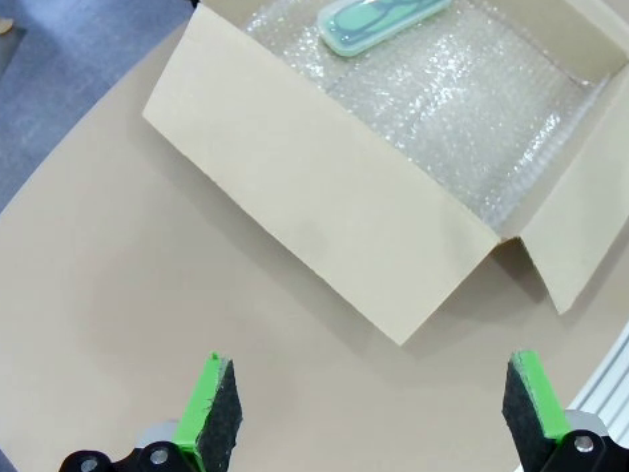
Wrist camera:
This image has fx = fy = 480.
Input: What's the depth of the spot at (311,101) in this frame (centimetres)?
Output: 38.9 centimeters
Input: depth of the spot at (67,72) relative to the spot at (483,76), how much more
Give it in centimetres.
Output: 103.7 centimeters
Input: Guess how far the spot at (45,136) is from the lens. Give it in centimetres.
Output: 146.9 centimeters
